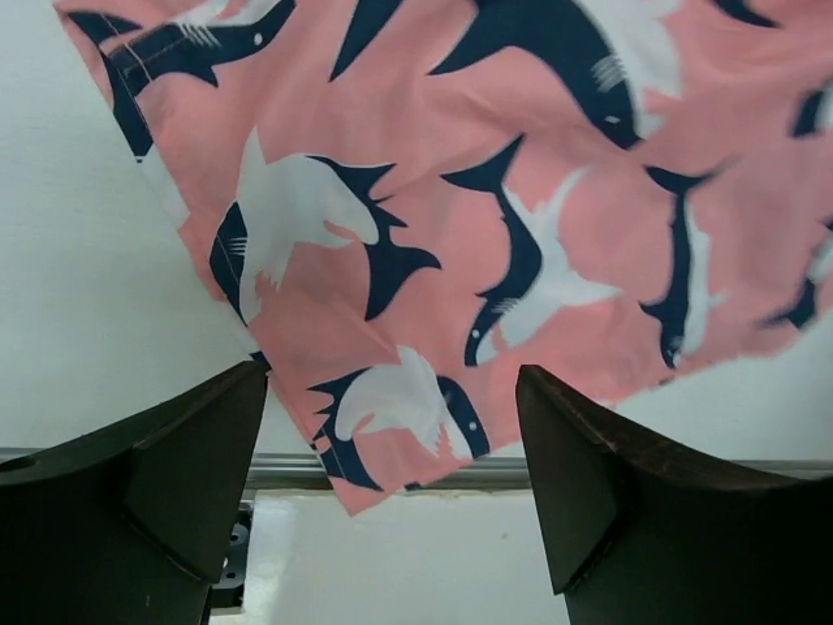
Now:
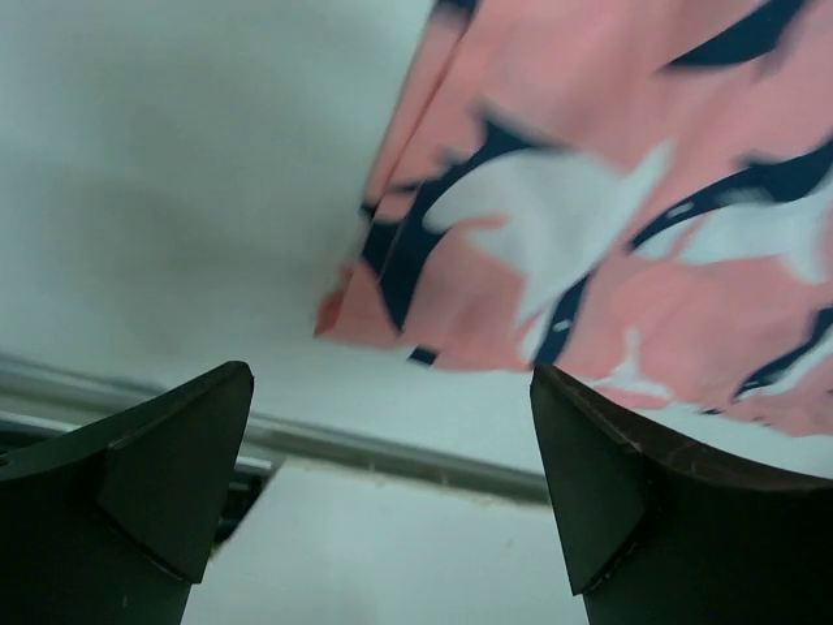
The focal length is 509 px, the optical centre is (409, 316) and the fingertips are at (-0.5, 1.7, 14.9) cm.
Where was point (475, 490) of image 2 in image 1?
[442, 489]
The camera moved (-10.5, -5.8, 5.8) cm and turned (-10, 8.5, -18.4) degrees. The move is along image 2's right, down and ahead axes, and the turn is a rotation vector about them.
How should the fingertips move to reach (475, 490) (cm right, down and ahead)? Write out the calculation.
In image 1: (442, 489)
Lens distortion: small
Corrected for the turn = (442, 489) rotated by (10, -8.5, 18.4) degrees = (327, 387)
Shift in x = 327 - 475 = -148 px
Pixels from centre = 327 - 409 = -82 px
Depth = (focal length * move right - pixels from centre * move ahead) / shift = (509 * (-10.5) - (-82) * 5.8) / (-148) = (-5344.5 - (-475.6)) / (-148) = -4868.9 / (-148) = 32.9 cm
Right of the camera = (x - centre x) * depth / focal length = (475 - 409) * 32.9 / 509 = 4.3 cm
Down from the camera = (y - centre y) * depth / focal length = (490 - 316) * 32.9 / 509 = 11.2 cm
From the fingertips = (right, down, depth) - fingertips = (4.3, 11.2, 32.9) - (-0.5, 1.7, 14.9) = (4.8, 9.5, 18.0) cm
Would the fingertips close on that exact spot? no
